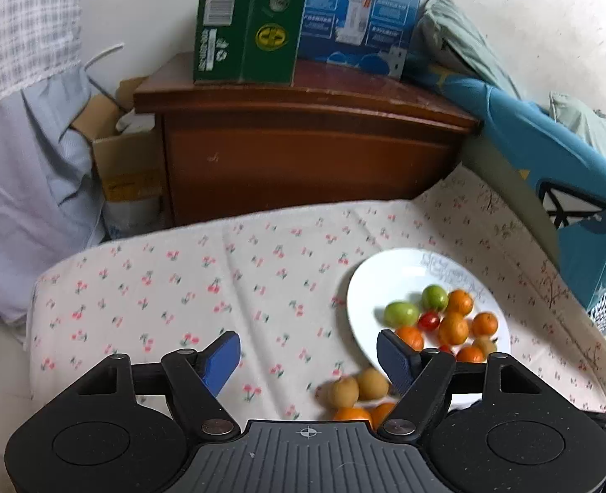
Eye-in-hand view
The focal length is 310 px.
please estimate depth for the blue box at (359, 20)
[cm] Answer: 46.8
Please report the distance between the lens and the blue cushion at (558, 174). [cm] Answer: 28.8
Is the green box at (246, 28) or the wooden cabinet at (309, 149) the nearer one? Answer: green box
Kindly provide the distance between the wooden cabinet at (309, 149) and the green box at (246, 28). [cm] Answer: 18.2
